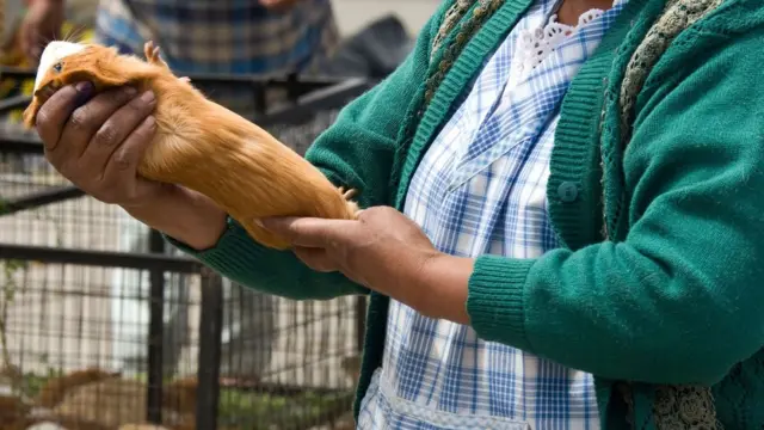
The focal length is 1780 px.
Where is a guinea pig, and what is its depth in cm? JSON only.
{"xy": [201, 140], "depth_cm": 146.7}
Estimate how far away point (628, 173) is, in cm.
136.6
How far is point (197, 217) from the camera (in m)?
1.60
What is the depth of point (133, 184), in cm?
151.5
